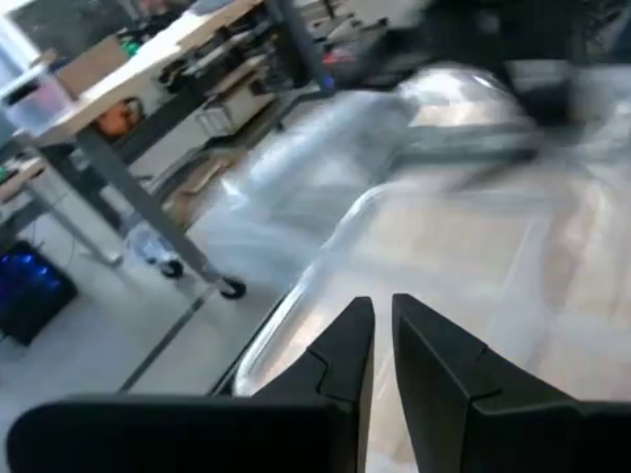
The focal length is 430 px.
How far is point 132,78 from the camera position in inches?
62.19

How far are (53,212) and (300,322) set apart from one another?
2.97m

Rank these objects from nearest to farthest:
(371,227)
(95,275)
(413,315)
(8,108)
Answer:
1. (413,315)
2. (371,227)
3. (8,108)
4. (95,275)

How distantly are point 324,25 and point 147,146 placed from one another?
7.541ft

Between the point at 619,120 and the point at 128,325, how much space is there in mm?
2550

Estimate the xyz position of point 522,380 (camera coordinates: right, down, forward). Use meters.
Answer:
(0.030, 0.021, 0.061)

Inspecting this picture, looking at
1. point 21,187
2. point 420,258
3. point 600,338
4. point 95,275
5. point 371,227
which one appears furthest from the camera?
point 95,275

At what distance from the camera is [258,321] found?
6.551ft

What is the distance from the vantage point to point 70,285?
2966 mm

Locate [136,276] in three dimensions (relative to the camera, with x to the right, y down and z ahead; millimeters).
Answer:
(-1198, 269, 2903)

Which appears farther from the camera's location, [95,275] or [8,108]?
[95,275]

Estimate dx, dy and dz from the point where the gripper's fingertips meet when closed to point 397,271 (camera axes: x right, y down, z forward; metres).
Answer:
(0.095, 0.027, 0.456)

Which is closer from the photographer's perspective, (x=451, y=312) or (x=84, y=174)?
(x=451, y=312)

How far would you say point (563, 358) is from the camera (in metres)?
0.38

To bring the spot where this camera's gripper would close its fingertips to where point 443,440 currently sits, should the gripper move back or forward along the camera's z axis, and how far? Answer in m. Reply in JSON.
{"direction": "back", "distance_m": 0.043}

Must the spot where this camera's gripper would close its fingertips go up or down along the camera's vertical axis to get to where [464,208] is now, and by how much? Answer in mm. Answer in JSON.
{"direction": "up", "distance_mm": 60}

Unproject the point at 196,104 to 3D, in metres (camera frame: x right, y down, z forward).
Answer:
(-0.708, -0.790, 2.585)

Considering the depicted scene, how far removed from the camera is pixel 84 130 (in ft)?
5.15

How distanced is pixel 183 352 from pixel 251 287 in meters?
0.45

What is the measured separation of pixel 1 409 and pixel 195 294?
1.26 m

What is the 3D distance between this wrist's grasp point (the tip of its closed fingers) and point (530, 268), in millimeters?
427

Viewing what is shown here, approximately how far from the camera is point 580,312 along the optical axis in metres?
0.41

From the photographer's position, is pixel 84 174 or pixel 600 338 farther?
pixel 84 174

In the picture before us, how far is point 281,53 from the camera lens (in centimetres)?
292.3

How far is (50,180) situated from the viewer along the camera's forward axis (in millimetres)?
2917

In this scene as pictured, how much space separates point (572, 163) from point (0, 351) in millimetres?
3403

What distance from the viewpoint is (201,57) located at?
2599 millimetres
